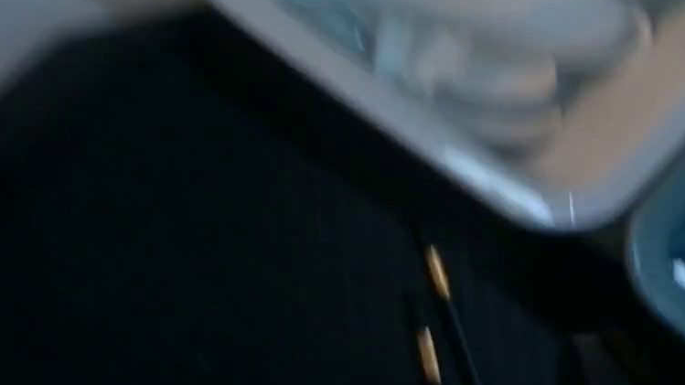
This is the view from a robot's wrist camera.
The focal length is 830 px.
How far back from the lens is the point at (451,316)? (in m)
0.352 m
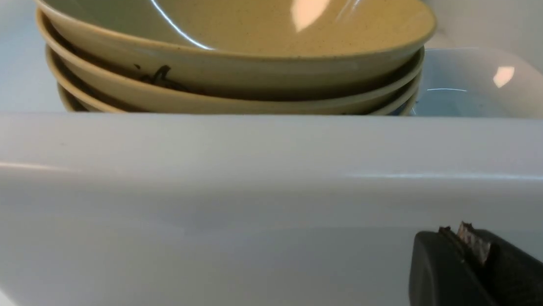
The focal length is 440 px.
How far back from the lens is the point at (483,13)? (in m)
0.417 m
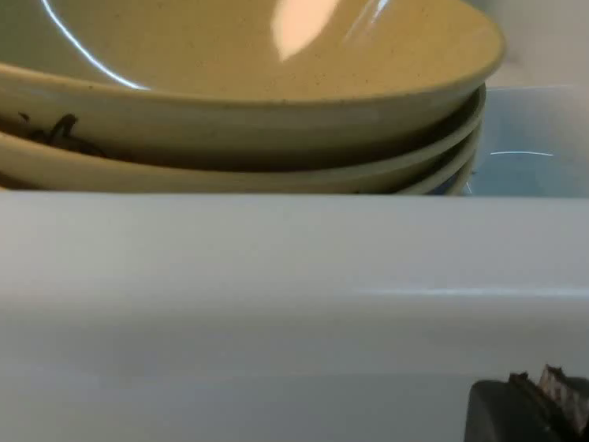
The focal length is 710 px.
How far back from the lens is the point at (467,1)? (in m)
0.579 m
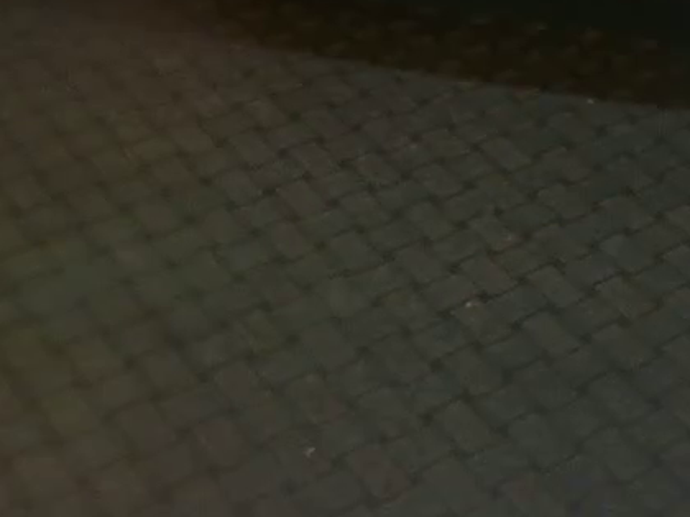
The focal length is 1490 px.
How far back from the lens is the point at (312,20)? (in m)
0.391 m
